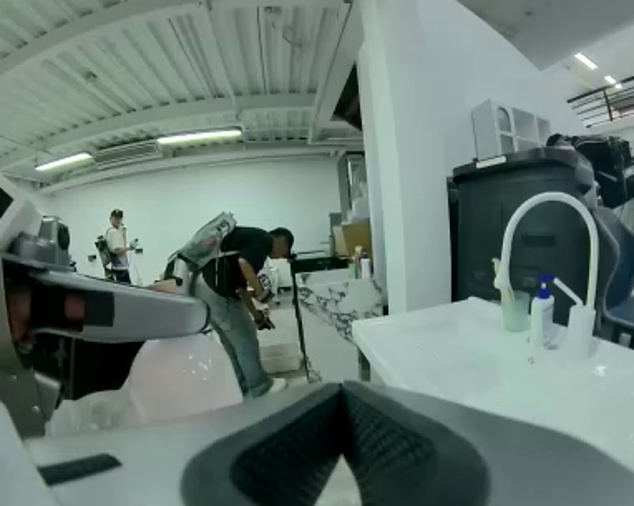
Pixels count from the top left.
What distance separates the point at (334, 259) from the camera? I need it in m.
1.95 metres.
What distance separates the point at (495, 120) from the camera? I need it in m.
1.72 metres.
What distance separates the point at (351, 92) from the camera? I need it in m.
2.54 metres.
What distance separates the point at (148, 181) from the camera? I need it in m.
3.48 metres.
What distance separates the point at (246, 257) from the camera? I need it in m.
1.40 metres.
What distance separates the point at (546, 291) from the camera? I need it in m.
0.42 metres.
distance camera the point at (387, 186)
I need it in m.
1.06 metres.
